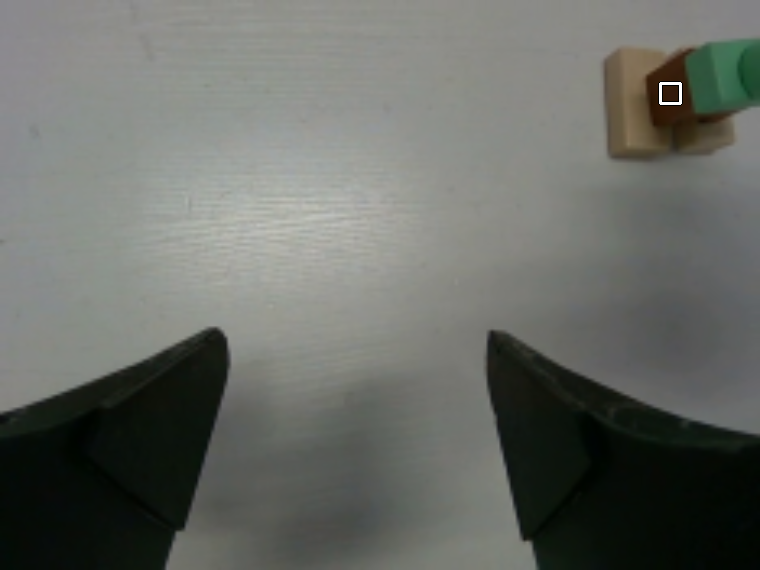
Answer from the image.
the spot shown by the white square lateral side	Right
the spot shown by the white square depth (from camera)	25 centimeters
